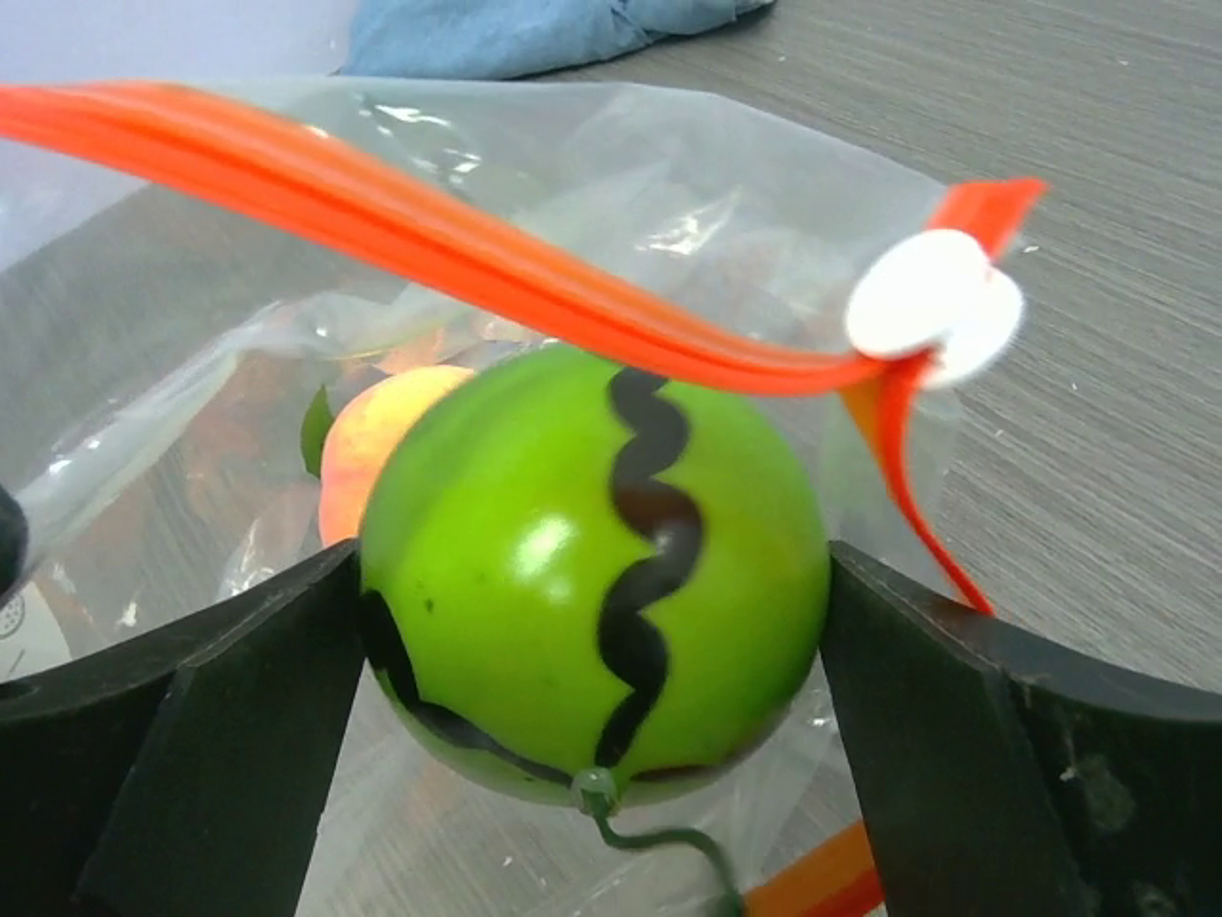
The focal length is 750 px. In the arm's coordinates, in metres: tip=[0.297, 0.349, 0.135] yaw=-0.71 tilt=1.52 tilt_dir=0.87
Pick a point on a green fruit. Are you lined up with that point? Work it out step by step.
Green fruit: at (571, 629)
Spot straight below the gripper: (589, 556)
Gap right in the image ≈ 0.005 m, ignoring height (the point only appears left of the landing spot because of the viewpoint)
Gap up in the image ≈ -0.032 m
Image right, in the arm's axes = (cos(yaw), sin(yaw)) = (cos(-0.71), sin(-0.71)) = (0.758, -0.652)
Image up, in the arm's axes = (-sin(yaw), cos(yaw)) = (0.652, 0.758)
Move = gap right · image right + gap up · image up = 0.005 · (0.758, -0.652) + (-0.032) · (0.652, 0.758) = (-0.017, -0.028) m
New position = tip + move = (0.297, 0.349) + (-0.017, -0.028) = (0.280, 0.321) m
Length of the move = √((-0.017)² + (-0.028)²) = 0.033 m
Lined up (within 0.02 m)? 0.033 ≥ 0.02, so no
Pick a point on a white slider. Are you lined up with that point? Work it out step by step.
White slider: at (938, 306)
Spot straight below the gripper: (589, 556)
Gap right in the image ≈ 0.053 m
Gap up in the image ≈ -0.013 m, ignoring height (the point only appears above the landing spot because of the viewpoint)
Image right, in the arm's axes = (cos(yaw), sin(yaw)) = (cos(-0.71), sin(-0.71)) = (0.758, -0.652)
Image up, in the arm's axes = (-sin(yaw), cos(yaw)) = (0.652, 0.758)
Move = gap right · image right + gap up · image up = 0.053 · (0.758, -0.652) + (-0.013) · (0.652, 0.758) = (0.032, -0.044) m
New position = tip + move = (0.297, 0.349) + (0.032, -0.044) = (0.329, 0.305) m
Length of the move = √(0.032² + (-0.044)²) = 0.054 m
Lined up (within 0.02 m)? 0.054 ≥ 0.02, so no
